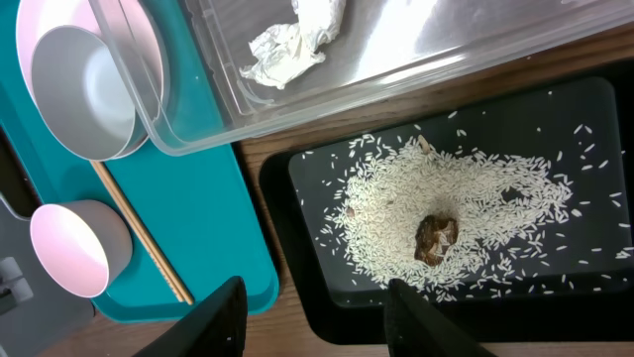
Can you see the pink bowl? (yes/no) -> Yes
